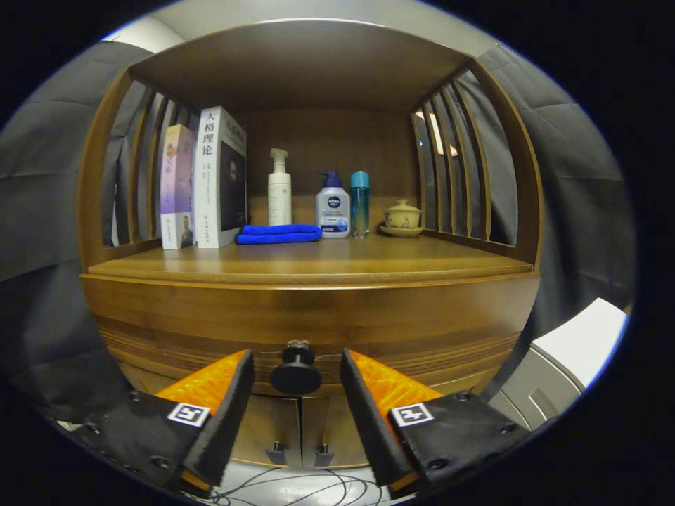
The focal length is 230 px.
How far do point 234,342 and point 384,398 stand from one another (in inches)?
5.23

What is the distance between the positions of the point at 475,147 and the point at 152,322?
0.502 meters

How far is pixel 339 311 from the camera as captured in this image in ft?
0.546

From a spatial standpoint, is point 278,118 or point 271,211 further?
point 278,118

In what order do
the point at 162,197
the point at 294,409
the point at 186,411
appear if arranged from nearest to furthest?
the point at 186,411 → the point at 294,409 → the point at 162,197

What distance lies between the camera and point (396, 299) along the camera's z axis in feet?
0.560

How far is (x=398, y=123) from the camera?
508mm

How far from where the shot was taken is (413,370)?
7.23 inches

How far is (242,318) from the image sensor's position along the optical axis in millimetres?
160

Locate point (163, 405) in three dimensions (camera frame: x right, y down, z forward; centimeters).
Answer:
(-6.4, 6.8, 4.9)

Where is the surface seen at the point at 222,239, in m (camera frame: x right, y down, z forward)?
(-0.172, -0.025, 0.316)

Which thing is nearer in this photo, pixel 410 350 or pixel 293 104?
pixel 410 350

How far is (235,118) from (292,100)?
0.159 metres

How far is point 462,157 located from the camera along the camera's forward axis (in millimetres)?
332

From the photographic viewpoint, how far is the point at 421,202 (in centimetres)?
51.8

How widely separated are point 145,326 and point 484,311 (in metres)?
0.328

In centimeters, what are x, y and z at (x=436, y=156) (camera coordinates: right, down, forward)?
(21.8, -23.3, 41.7)

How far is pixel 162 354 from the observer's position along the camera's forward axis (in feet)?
0.517

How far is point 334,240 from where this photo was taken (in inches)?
15.19

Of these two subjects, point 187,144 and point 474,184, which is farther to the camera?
point 474,184

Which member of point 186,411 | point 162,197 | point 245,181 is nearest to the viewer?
point 186,411

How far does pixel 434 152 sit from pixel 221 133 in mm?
412

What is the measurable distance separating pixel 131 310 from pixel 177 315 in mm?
62
